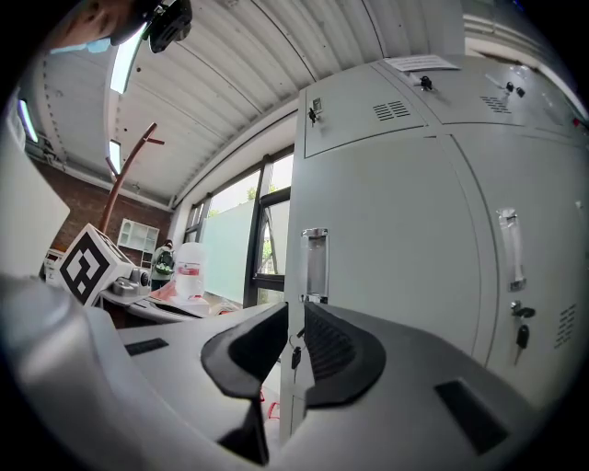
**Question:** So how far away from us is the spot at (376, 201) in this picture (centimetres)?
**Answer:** 18.0 cm

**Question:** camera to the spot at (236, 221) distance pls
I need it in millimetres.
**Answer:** 1788 mm

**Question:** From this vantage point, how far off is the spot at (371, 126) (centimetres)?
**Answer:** 21.7 cm

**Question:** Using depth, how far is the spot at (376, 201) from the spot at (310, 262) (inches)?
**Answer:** 5.1 in

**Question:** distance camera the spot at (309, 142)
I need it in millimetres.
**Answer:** 297 mm

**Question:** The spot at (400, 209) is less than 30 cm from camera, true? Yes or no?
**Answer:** yes

